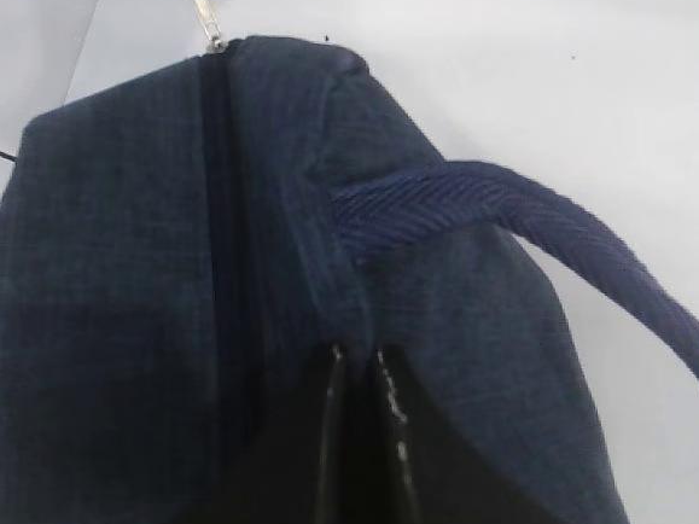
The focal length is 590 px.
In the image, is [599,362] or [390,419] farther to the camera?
[599,362]

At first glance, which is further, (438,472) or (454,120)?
(454,120)

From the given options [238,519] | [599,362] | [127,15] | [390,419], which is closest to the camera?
[238,519]

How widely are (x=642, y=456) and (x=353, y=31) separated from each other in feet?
0.809

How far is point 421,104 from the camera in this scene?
29.7 cm

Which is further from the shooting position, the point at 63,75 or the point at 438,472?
the point at 63,75

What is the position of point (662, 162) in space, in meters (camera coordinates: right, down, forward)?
(0.133, -0.043, 0.254)

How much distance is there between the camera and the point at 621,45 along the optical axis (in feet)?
0.890

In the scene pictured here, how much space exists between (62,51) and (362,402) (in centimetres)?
39.9

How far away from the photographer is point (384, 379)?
0.361 feet

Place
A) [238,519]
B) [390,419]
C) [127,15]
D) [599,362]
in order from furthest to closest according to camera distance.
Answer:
[127,15] > [599,362] > [390,419] > [238,519]

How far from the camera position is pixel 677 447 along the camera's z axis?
0.230 meters

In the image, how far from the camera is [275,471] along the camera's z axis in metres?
0.082

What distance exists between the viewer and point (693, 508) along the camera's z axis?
22.4cm

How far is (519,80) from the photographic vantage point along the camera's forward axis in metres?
0.283

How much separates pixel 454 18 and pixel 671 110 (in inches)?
4.49

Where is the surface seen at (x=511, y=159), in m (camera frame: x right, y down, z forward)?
(0.075, -0.048, 0.275)

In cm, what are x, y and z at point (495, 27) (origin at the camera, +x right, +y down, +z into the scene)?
(7.3, -11.8, 29.4)

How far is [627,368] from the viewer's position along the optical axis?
0.789ft

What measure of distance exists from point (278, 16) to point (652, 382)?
0.900 feet

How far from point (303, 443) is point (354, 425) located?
1.8 centimetres

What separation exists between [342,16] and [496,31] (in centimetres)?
8.9

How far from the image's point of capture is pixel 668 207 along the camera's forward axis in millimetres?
249
